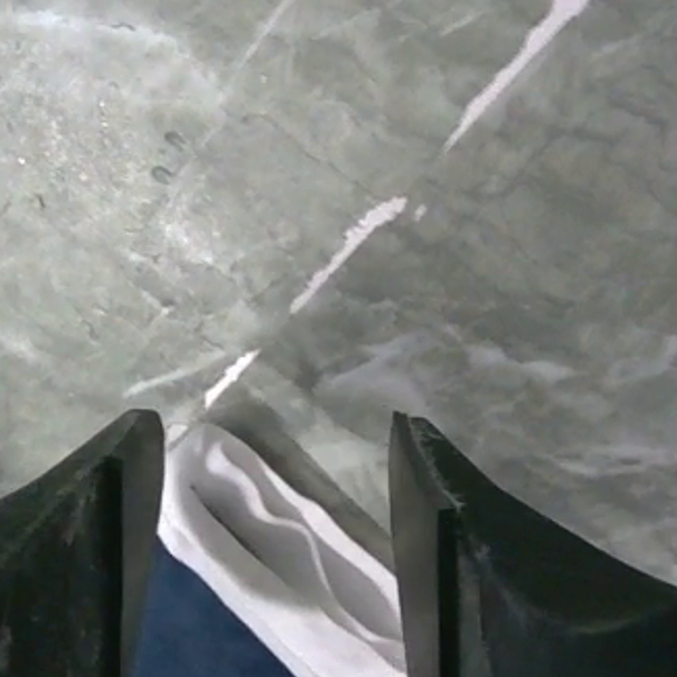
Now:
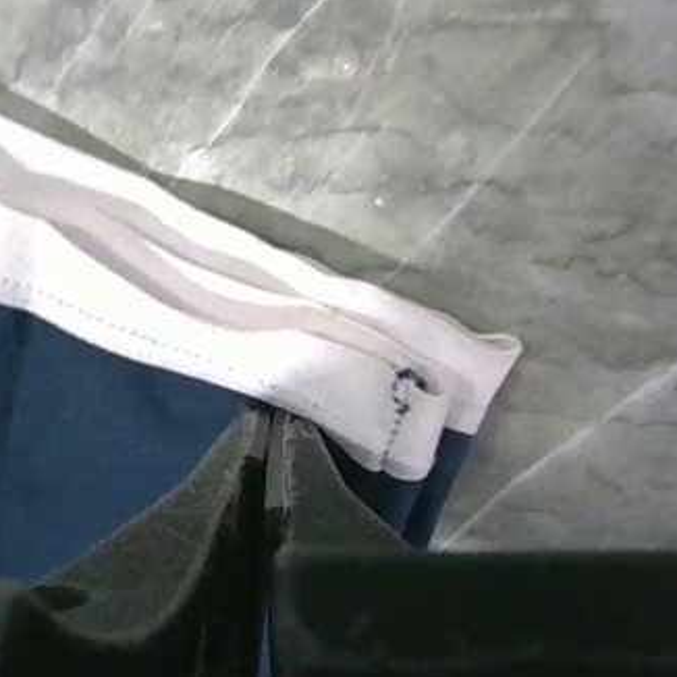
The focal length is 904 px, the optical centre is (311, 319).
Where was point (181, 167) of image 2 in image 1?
hidden
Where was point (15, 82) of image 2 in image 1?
hidden
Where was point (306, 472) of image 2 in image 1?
on the gripper
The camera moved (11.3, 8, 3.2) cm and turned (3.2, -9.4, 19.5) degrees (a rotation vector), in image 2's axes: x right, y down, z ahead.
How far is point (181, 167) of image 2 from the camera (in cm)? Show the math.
Match in image 1: hidden, so can't triangulate
Depth ≈ 14.0 cm
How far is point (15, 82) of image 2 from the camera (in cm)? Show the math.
Match in image 1: hidden, so can't triangulate
Depth ≈ 14.2 cm
